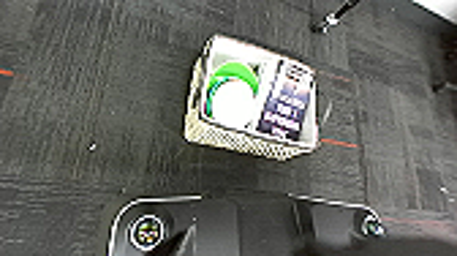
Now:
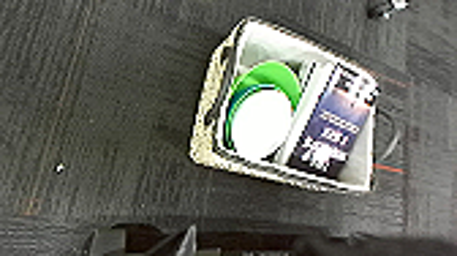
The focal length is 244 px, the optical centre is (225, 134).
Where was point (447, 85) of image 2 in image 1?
[387, 79]
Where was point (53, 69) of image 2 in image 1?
[85, 81]
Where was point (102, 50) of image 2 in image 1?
[117, 67]
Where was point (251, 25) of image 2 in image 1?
[218, 41]
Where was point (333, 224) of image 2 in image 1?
[303, 188]
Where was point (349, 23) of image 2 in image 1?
[298, 37]
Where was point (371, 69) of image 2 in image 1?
[319, 69]
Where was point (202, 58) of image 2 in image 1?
[187, 68]
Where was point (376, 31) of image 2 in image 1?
[320, 41]
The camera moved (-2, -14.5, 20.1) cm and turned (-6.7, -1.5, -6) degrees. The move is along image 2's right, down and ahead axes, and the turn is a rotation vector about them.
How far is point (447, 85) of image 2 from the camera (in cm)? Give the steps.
In image 1: (387, 79)
Lens distortion: small
Corrected for the turn = (387, 79) rotated by (6.7, 1.5, 6) degrees = (408, 66)
Shift in x = 408 − 447 = -39 px
Pixels from centre = 408 − 225 = 183 px
Depth = (focal length × move right − pixels from centre × move ahead) / shift = (244 × (-2) − 183 × 20.1) / (-39) = (-488 − 3678.3) / (-39) = -4166.3 / (-39) = 106.8 cm
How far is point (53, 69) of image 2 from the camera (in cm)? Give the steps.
In image 1: (85, 81)
Lens distortion: small
Corrected for the turn = (85, 81) rotated by (6.7, 1.5, 6) degrees = (96, 37)
Shift in x = 96 − 53 = 43 px
Pixels from centre = 96 − 225 = -129 px
Depth = (focal length × move right − pixels from centre × move ahead) / shift = (244 × (-2) − (-129) × 20.1) / 43 = (-488 − (-2592.9)) / 43 = 2104.9 / 43 = 49.0 cm
